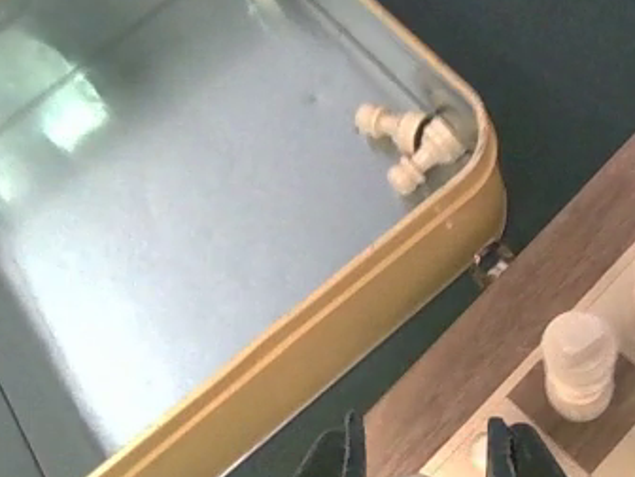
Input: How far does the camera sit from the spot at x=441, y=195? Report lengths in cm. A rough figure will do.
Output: 20
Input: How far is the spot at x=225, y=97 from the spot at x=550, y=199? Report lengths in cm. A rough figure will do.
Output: 14
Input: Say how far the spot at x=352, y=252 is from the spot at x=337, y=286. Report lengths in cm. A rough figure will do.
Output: 6
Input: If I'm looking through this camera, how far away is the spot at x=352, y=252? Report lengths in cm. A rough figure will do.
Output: 26
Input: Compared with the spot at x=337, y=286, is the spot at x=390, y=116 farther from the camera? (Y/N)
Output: Y
